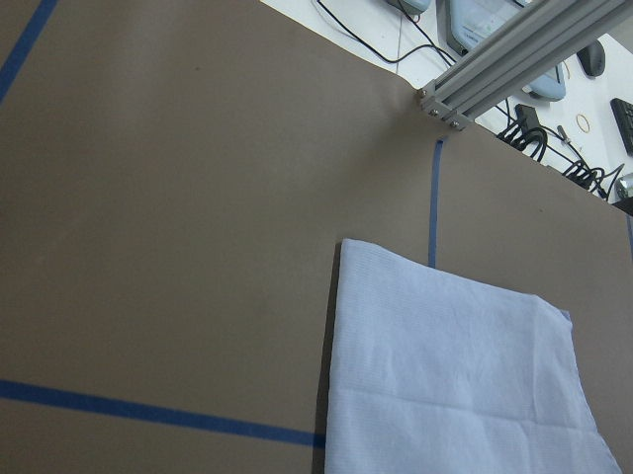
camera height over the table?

The lens's height over the table is 332 mm.

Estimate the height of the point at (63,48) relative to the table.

Relative to the table, the height of the point at (63,48) is 0 mm.

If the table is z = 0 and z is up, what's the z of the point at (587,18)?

The point at (587,18) is 183 mm above the table.

